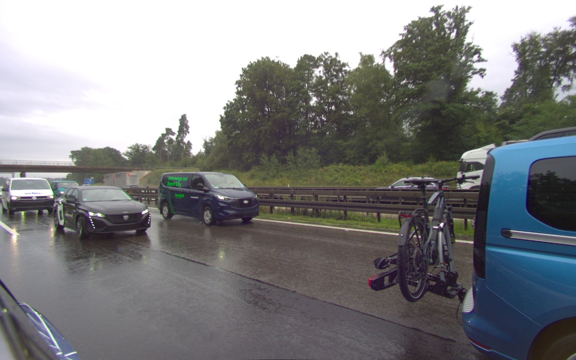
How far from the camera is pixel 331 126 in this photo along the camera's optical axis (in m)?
52.6

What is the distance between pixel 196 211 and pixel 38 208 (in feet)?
34.2

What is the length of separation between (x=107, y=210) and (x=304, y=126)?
49975 mm

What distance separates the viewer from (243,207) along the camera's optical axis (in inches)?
452

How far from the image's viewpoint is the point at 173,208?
39.4 ft

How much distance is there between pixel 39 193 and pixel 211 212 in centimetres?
1177

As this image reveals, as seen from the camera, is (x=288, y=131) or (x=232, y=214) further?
(x=288, y=131)

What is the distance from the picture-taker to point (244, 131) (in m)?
62.7

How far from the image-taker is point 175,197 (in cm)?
1194

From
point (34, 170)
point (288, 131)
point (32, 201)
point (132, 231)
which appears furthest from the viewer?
point (34, 170)

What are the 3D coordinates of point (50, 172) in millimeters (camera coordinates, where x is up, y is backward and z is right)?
(1592, -75686, -58807)

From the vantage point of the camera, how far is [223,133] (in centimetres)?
6928

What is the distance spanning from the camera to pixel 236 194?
37.6ft

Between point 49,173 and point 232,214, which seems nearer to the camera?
point 232,214

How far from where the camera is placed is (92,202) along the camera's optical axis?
425 inches

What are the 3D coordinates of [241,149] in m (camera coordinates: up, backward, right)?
(6.06, -63.24, -8.98)

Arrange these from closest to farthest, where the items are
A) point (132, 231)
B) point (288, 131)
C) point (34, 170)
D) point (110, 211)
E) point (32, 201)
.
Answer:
1. point (110, 211)
2. point (132, 231)
3. point (32, 201)
4. point (288, 131)
5. point (34, 170)

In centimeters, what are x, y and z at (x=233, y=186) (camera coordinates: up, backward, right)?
(-30, -1243, -209)

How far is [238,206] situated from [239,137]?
55.0 meters

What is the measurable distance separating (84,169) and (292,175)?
207 ft

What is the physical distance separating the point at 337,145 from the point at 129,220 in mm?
52563

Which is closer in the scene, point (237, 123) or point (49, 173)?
point (237, 123)

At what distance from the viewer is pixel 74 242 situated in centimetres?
796
